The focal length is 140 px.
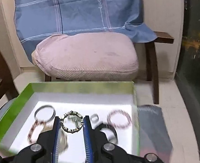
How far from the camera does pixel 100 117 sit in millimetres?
324

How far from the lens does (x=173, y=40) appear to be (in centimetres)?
77.8

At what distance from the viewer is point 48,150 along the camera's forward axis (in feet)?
0.252

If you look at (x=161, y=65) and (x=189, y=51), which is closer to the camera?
(x=189, y=51)

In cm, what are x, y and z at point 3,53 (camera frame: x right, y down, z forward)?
(-90.9, -27.9, 109.0)

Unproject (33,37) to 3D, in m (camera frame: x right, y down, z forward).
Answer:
(-0.447, -0.310, 0.861)

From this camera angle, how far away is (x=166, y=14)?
0.880m

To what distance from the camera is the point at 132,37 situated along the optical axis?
0.780 meters

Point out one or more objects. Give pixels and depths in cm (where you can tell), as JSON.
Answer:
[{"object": "pink bracelet", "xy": [119, 118]}, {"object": "pink cushion", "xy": [86, 55], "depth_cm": 44.5}, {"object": "box", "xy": [79, 85], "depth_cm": 33.3}, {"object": "silver bangle", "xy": [45, 111]}, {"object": "gold studded ring bracelet", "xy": [71, 122]}]

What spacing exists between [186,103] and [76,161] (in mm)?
996

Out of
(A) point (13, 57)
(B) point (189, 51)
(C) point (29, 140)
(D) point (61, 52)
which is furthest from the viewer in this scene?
(A) point (13, 57)

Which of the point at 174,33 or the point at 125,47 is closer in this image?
the point at 125,47

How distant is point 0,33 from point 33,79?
57.9 centimetres

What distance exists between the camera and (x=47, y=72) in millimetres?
442

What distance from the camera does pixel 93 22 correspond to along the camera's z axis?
0.922m

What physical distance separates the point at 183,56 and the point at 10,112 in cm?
121.6

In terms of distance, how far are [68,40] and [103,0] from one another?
0.503m

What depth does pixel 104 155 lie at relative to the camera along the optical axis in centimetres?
7.9
